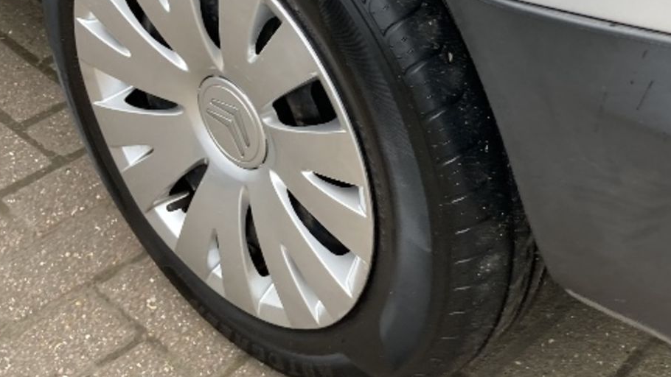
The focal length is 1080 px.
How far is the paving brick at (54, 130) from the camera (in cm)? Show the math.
Endpoints: (31, 138), (70, 116)
Real size ~ 9.7 cm
Size in pixels = sqrt((70 - 31)**2 + (138 - 116)**2) = 45 px
Depth = focal length * real size / size in pixels = 1080 * 9.7 / 45 = 232.8 cm
